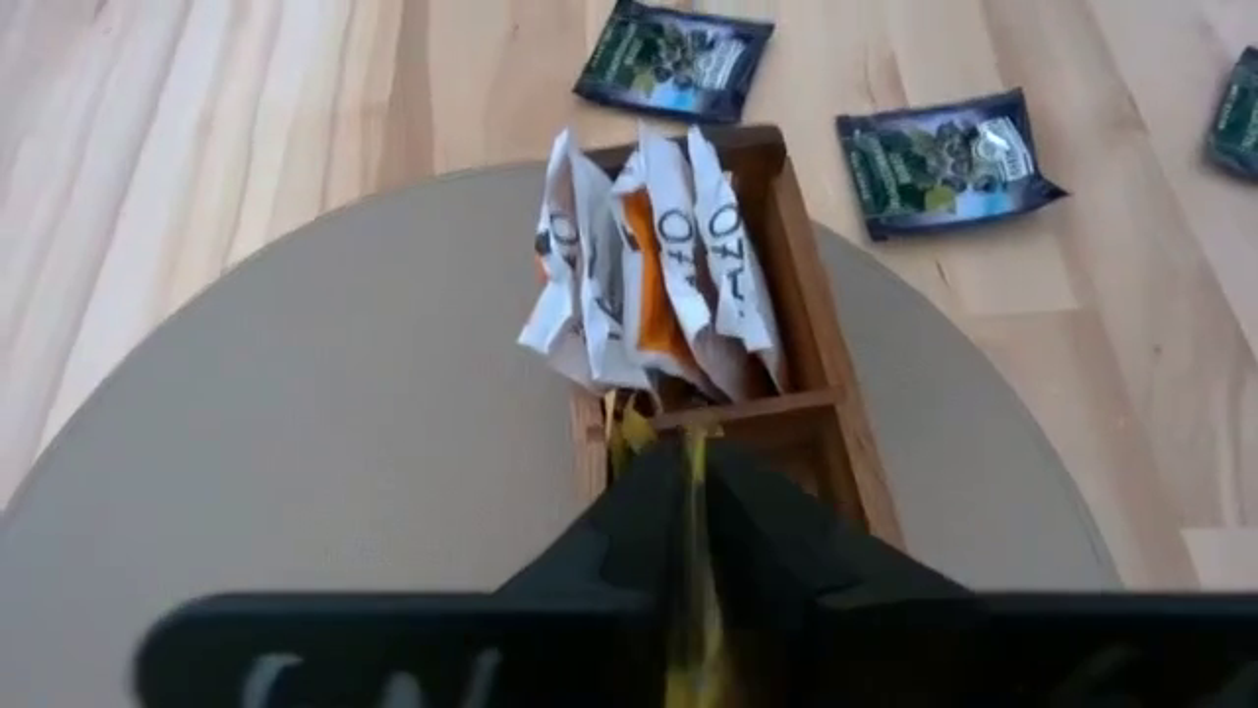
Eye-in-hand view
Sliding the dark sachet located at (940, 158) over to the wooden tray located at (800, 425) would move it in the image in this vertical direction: down.
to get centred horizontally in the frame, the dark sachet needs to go left.
